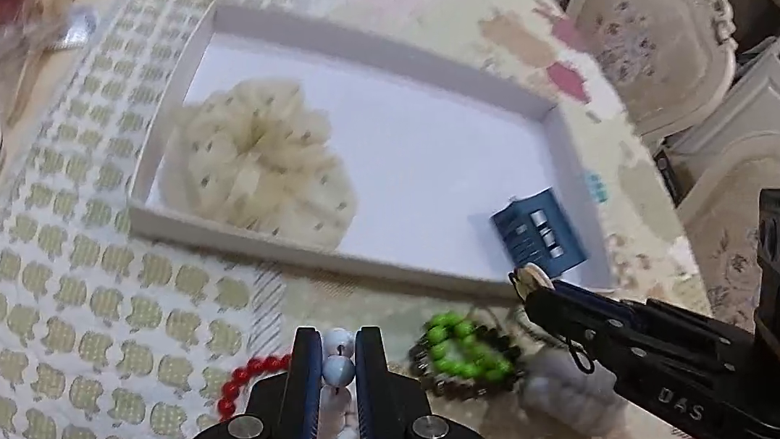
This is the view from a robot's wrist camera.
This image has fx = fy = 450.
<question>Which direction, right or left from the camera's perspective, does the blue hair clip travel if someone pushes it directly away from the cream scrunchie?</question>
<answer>right</answer>
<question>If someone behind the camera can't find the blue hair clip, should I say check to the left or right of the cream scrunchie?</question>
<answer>right</answer>
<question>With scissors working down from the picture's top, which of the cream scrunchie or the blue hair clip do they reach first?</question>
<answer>the cream scrunchie</answer>
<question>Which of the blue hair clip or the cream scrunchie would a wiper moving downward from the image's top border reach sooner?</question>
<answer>the cream scrunchie</answer>
